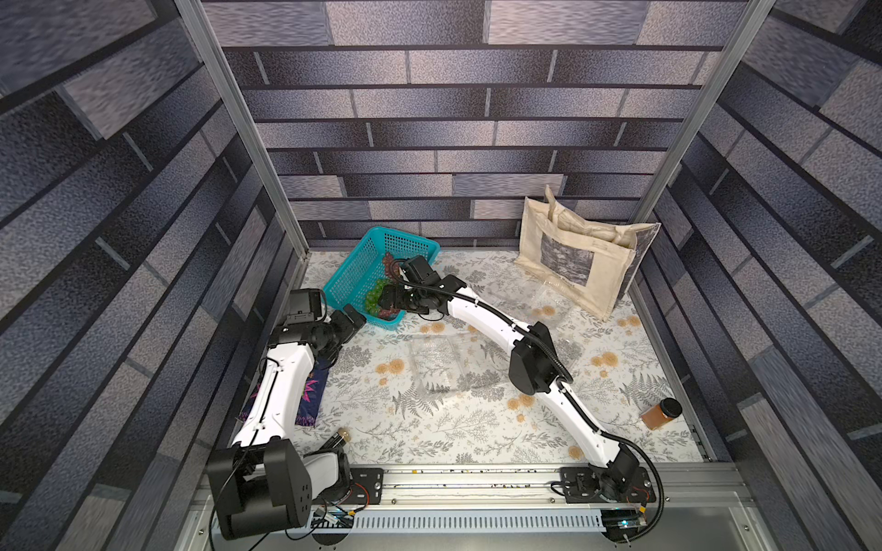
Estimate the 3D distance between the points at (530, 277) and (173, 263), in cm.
97.3
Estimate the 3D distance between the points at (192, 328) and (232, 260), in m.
0.208
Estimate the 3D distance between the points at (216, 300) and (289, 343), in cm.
38.5
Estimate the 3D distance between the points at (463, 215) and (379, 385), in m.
0.627
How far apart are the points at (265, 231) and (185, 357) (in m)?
0.450
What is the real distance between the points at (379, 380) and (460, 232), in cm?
59.7
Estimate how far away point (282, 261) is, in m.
1.155
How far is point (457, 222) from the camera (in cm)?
119.1
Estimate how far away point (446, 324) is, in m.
1.036
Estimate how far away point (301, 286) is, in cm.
113.7
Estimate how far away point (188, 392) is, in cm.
72.0
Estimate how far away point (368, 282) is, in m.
1.147
